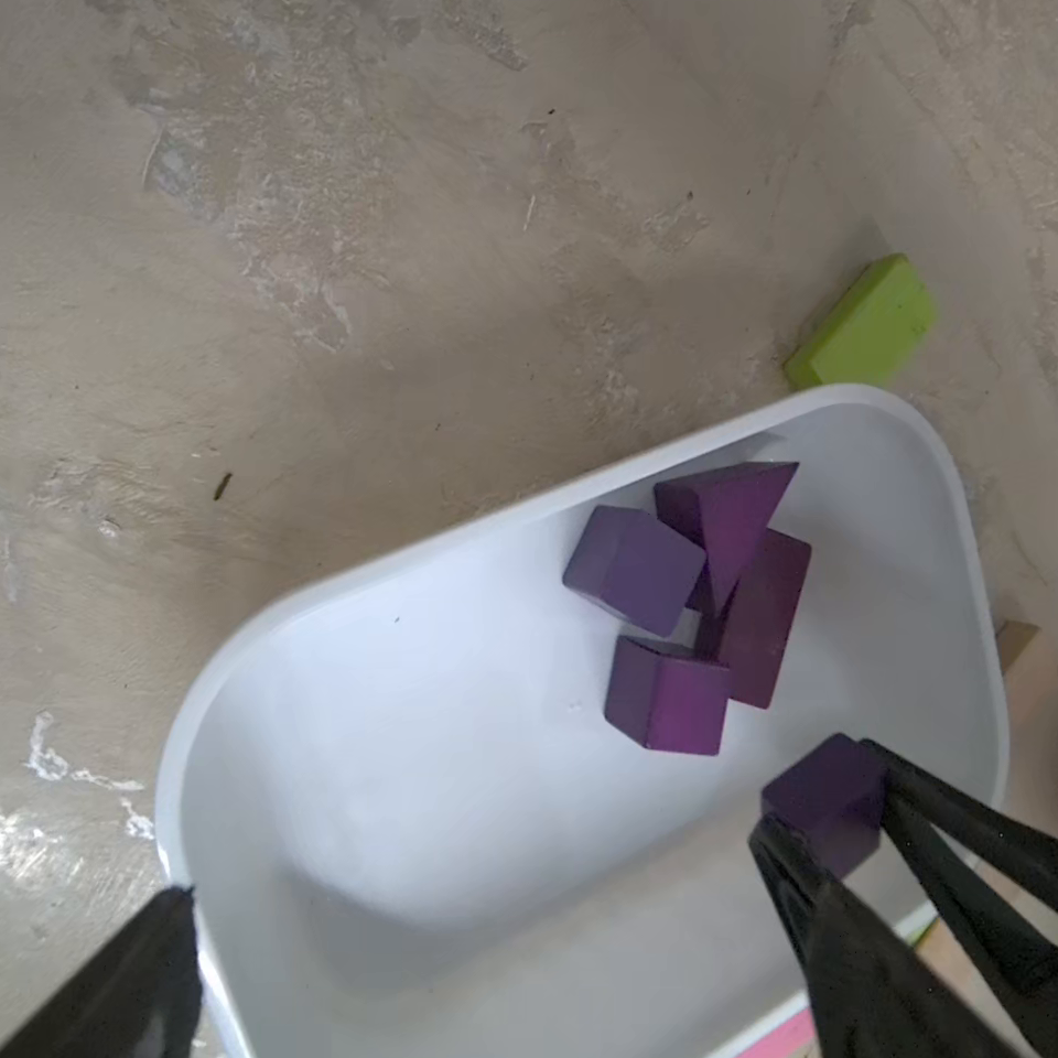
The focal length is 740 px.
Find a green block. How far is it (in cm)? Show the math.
Pixel: (864, 325)
Edges: (831, 307), (901, 368)
Size in the image = sqrt((901 - 831)^2 + (368 - 307)^2) = 93 px
Actual size: about 3.4 cm
Depth = focal length * actual size / size in the image = 740 * 3.4 / 93 = 27.1 cm
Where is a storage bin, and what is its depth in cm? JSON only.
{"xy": [401, 891], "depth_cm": 24.1}
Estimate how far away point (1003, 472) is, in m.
0.316
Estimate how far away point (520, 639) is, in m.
0.248
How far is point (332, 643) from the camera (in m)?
0.228
